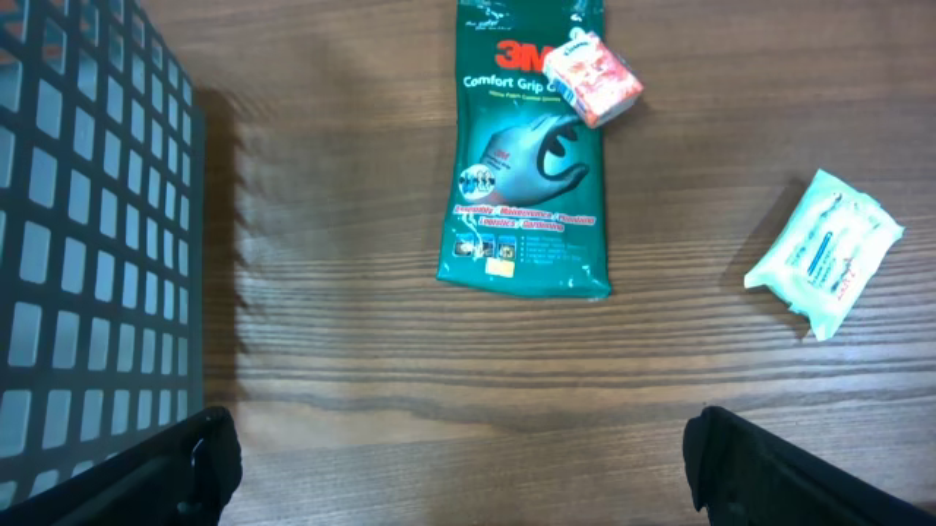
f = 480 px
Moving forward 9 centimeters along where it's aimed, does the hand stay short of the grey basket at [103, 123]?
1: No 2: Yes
2
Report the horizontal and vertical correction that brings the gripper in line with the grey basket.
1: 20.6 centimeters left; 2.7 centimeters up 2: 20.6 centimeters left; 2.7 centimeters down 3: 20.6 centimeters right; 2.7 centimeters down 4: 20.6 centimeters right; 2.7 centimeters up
1
